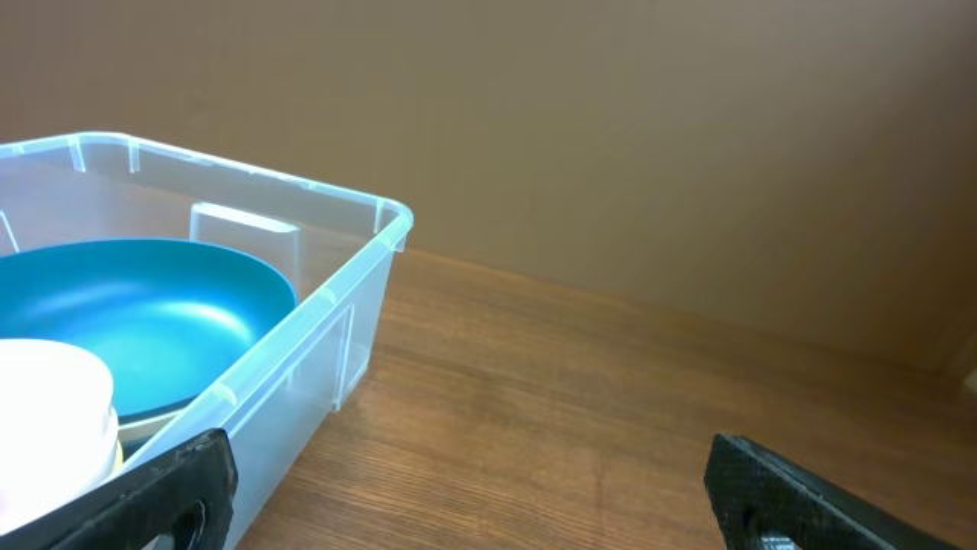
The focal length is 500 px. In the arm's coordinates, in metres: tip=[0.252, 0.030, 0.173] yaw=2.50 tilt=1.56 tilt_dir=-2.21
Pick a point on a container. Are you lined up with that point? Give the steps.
Container: at (330, 312)
Where the gripper would land if lowered vertically: below the picture
Error right in the picture ~ -0.067 m
Error up in the picture ~ 0.141 m
Picture right, in the arm's axes = (cos(yaw), sin(yaw)) = (cos(2.50), sin(2.50)) = (-0.801, 0.598)
Picture up, in the arm's axes = (-sin(yaw), cos(yaw)) = (-0.598, -0.801)
Move = error right * picture right + error up * picture up = -0.067 * (-0.801, 0.598) + 0.141 * (-0.598, -0.801) = (-0.031, -0.153) m
Target = tip + move = (0.252, 0.030) + (-0.031, -0.153) = (0.221, -0.123) m
Distance to move = sqrt((-0.031)**2 + (-0.153)**2) = 0.156 m
Lined up (within 0.02 m)? 0.156 >= 0.02, so no
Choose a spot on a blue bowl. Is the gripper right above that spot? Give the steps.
Blue bowl: at (138, 320)
Where the gripper would land if lowered vertically: below the picture
Error right in the picture ~ -0.229 m
Error up in the picture ~ 0.236 m
Picture right, in the arm's axes = (cos(yaw), sin(yaw)) = (cos(2.50), sin(2.50)) = (-0.801, 0.598)
Picture up, in the arm's axes = (-sin(yaw), cos(yaw)) = (-0.598, -0.801)
Move = error right * picture right + error up * picture up = -0.229 * (-0.801, 0.598) + 0.236 * (-0.598, -0.801) = (0.042, -0.326) m
Target = tip + move = (0.252, 0.030) + (0.042, -0.326) = (0.294, -0.296) m
Distance to move = sqrt(0.042**2 + (-0.326)**2) = 0.329 m
Lined up (within 0.02 m)? 0.329 >= 0.02, so no
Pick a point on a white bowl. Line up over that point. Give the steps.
White bowl: at (55, 405)
Where the gripper would land if lowered vertically: below the picture
Error right in the picture ~ -0.129 m
Error up in the picture ~ 0.052 m
Picture right, in the arm's axes = (cos(yaw), sin(yaw)) = (cos(2.50), sin(2.50)) = (-0.801, 0.598)
Picture up, in the arm's axes = (-sin(yaw), cos(yaw)) = (-0.598, -0.801)
Move = error right * picture right + error up * picture up = -0.129 * (-0.801, 0.598) + 0.052 * (-0.598, -0.801) = (0.072, -0.119) m
Target = tip + move = (0.252, 0.030) + (0.072, -0.119) = (0.324, -0.089) m
Distance to move = sqrt(0.072**2 + (-0.119)**2) = 0.139 m
Already lined up (within 0.02 m)? 0.139 >= 0.02, so no
